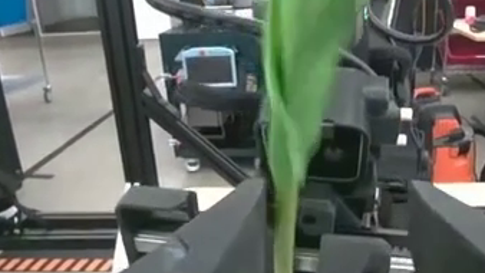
Reaching the broad green leaf @ (x=314, y=28) means the fingers travel 0.2 in to the left, 1.4 in up and 0.6 in forward.
